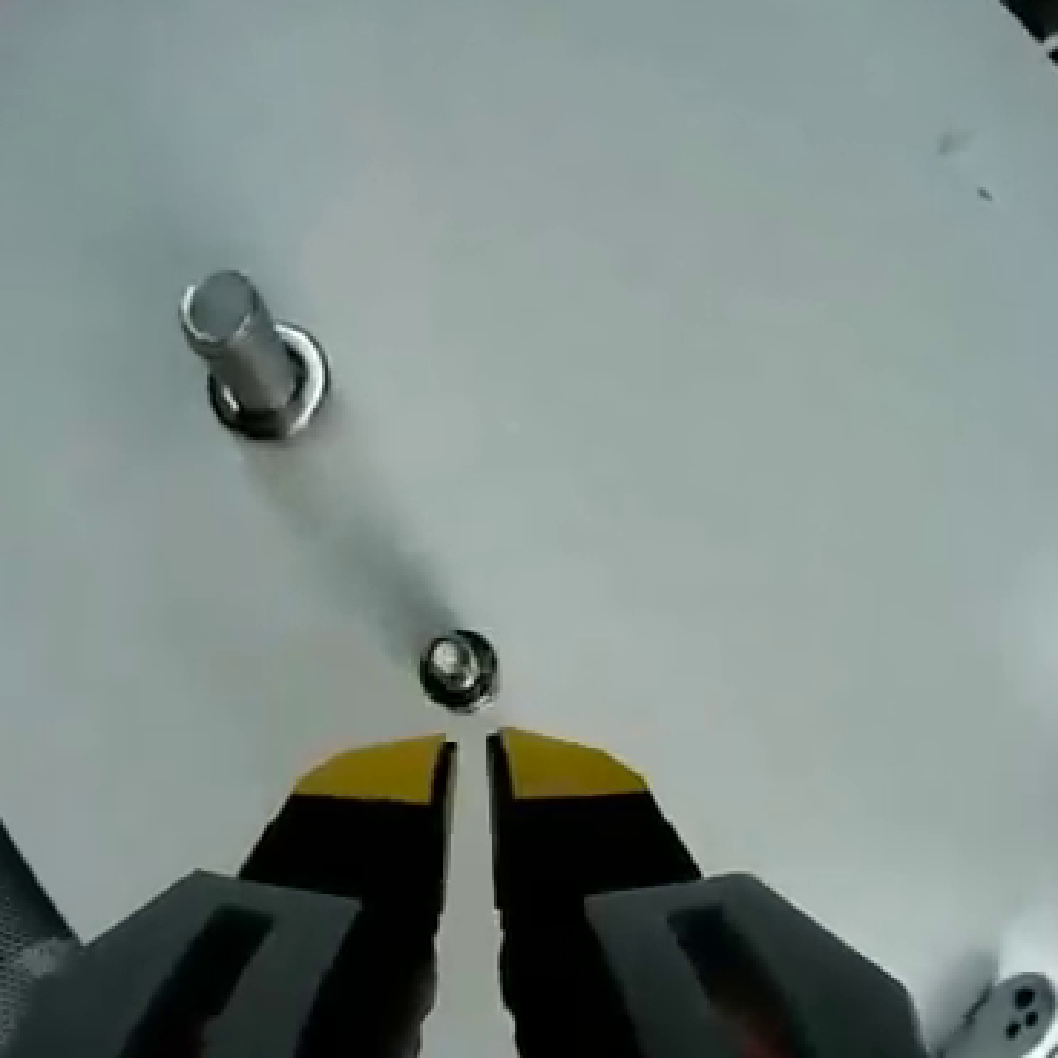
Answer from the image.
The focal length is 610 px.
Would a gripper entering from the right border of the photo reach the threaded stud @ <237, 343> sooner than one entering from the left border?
No.
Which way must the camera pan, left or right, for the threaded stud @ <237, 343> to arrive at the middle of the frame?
Left.
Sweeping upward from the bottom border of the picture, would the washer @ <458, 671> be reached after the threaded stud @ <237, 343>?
No.
